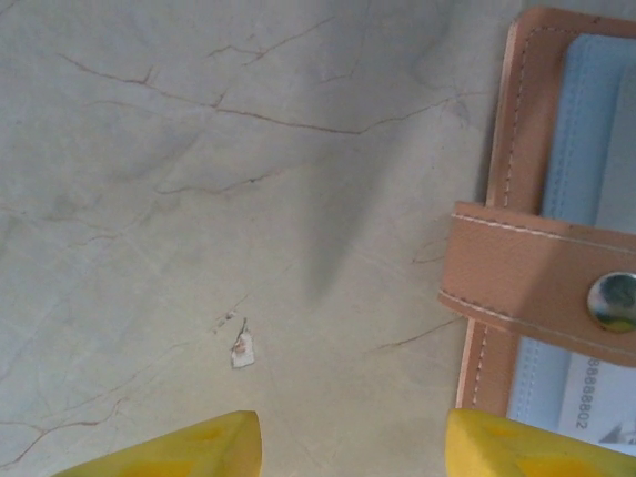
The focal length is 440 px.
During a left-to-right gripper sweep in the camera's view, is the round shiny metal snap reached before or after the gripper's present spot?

after

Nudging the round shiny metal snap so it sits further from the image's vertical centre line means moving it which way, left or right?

right

